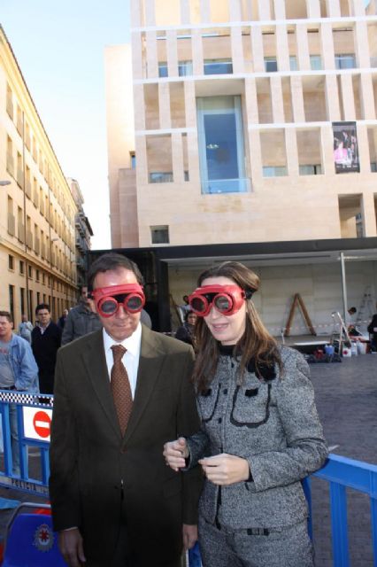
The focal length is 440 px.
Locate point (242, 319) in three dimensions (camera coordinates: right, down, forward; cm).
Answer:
(23, 15, 190)

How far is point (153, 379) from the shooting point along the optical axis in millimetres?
2115

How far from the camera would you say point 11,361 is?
5.86 meters

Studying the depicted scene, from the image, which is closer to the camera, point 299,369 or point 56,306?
point 299,369

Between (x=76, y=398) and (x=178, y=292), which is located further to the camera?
(x=178, y=292)

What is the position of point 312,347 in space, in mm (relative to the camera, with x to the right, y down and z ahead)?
(4541, 2343, 16141)

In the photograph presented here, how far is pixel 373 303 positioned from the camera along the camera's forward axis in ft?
76.5

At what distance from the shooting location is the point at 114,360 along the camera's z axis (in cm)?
219

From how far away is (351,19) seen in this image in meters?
24.9

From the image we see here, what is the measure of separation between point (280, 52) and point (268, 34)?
2.52 meters

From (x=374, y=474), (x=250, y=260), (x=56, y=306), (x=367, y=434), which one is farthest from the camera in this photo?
(x=56, y=306)

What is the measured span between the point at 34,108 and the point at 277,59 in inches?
680

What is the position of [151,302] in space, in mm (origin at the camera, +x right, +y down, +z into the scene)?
(-1396, 723, 16797)

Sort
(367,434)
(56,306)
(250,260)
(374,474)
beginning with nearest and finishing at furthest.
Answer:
(374,474)
(367,434)
(250,260)
(56,306)

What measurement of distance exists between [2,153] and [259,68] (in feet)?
48.2

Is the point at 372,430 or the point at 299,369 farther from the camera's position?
the point at 372,430

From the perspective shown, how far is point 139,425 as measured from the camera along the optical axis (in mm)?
2037

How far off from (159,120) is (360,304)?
14.9 metres

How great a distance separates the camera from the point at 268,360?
68.7 inches

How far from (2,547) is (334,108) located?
26.1 metres

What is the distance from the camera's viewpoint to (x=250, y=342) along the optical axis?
1.83m

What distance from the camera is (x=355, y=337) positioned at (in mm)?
16734

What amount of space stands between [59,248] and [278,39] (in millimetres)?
27082
